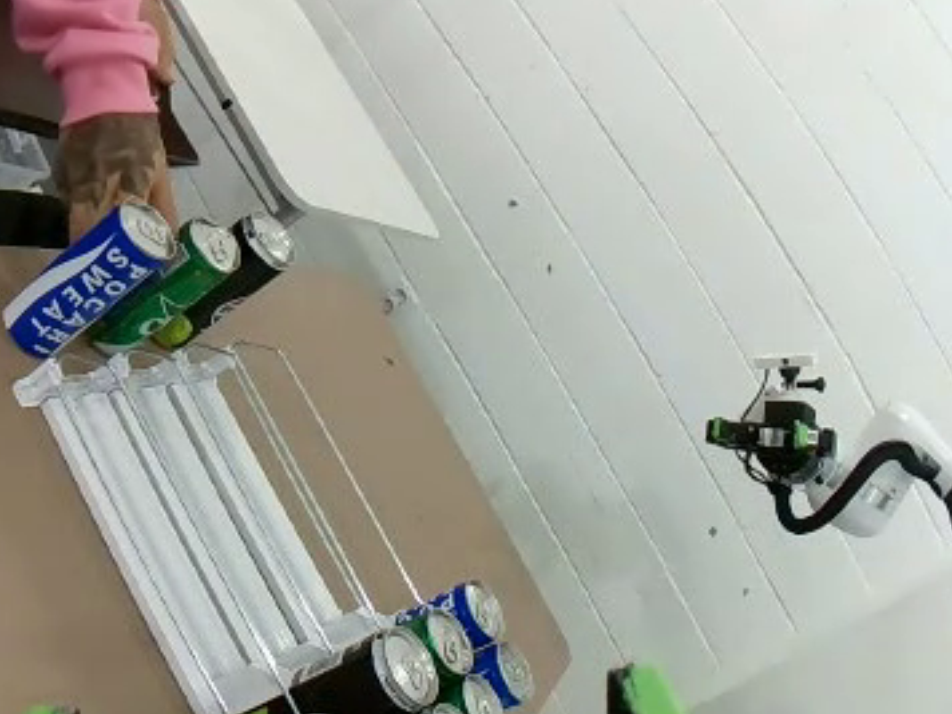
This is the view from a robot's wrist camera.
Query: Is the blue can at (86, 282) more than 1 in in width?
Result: Yes
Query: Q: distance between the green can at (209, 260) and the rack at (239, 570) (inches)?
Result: 9.3 in
